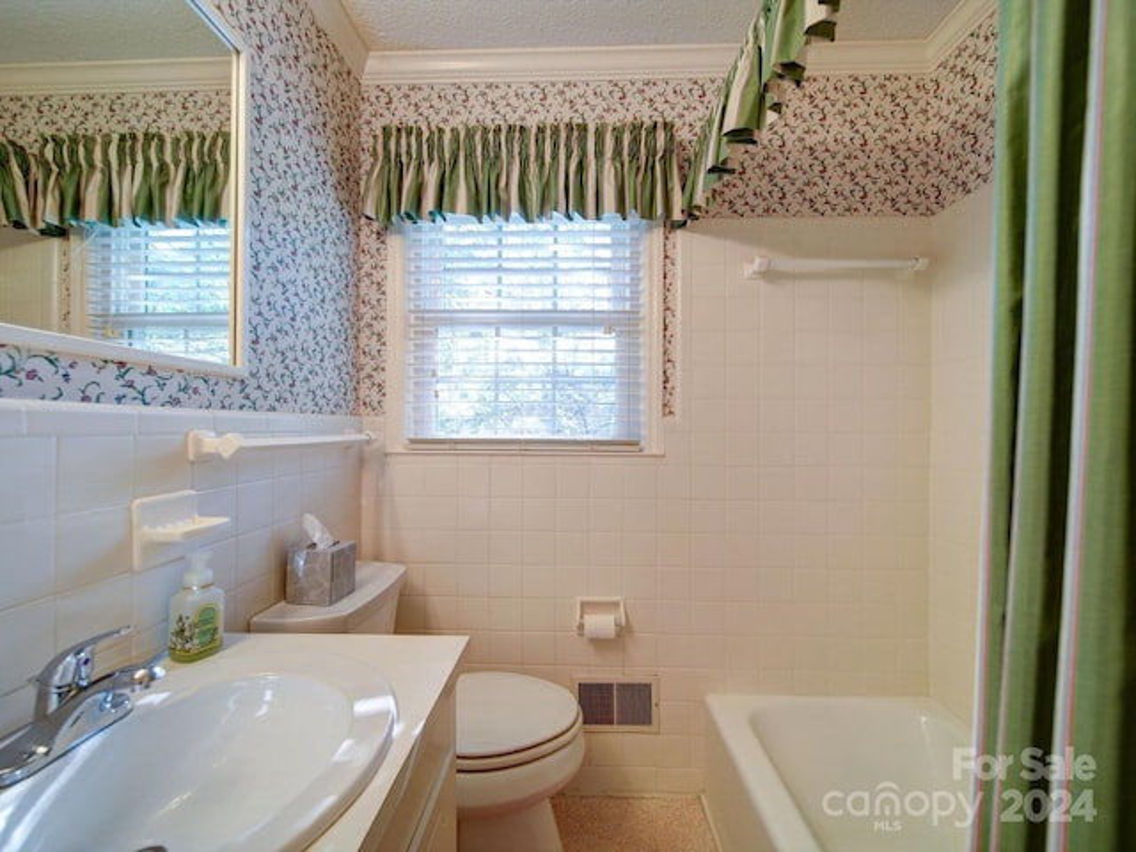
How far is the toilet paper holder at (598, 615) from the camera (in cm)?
156.4
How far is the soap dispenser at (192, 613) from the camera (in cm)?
79.7
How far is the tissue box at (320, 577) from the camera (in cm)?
112.8
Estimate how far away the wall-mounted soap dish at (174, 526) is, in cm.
78.2
